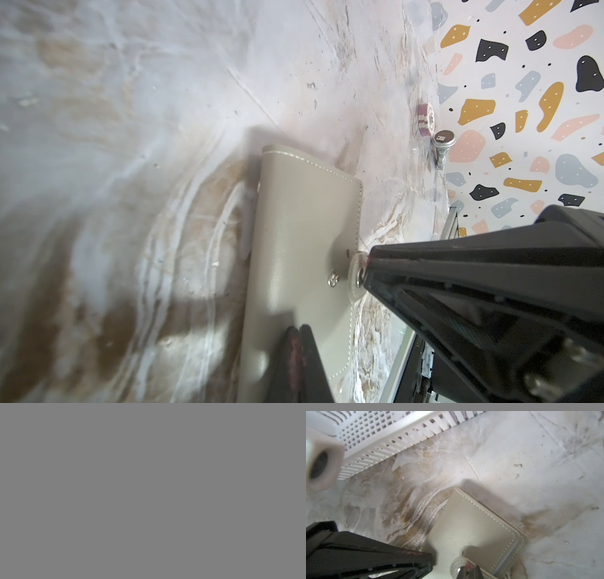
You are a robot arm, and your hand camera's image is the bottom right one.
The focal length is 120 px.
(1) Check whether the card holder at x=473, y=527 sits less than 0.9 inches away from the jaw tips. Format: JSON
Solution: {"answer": false}
